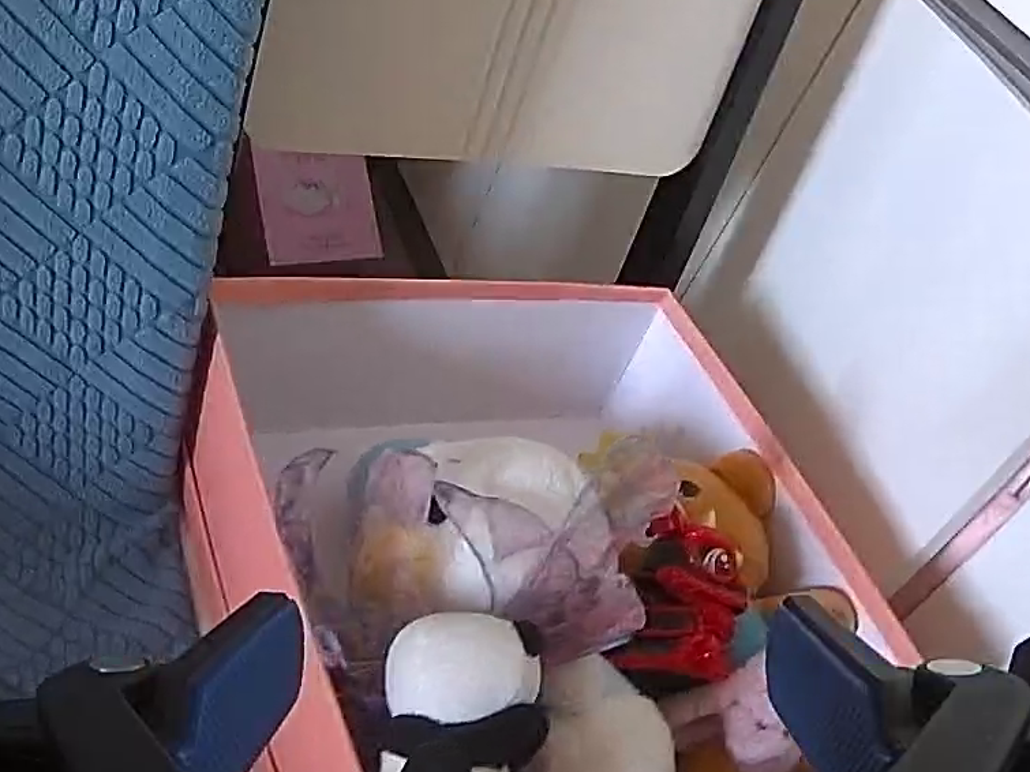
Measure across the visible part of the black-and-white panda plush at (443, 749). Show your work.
True size: about 5.8 cm
Edges: (381, 749), (537, 751)
Size in pixels = sqrt((537 - 381)^2 + (751 - 749)^2) = 156 px
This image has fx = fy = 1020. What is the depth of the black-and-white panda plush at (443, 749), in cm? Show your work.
Distance = focal length * true size / size in pixels = 1020 * 5.8 / 156 = 37.9 cm
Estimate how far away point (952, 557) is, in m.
0.628
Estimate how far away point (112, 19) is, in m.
0.379
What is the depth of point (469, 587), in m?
0.440
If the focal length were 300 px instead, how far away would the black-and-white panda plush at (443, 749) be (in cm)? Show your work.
Distance = focal length * true size / size in pixels = 300 * 5.8 / 156 = 11.2 cm
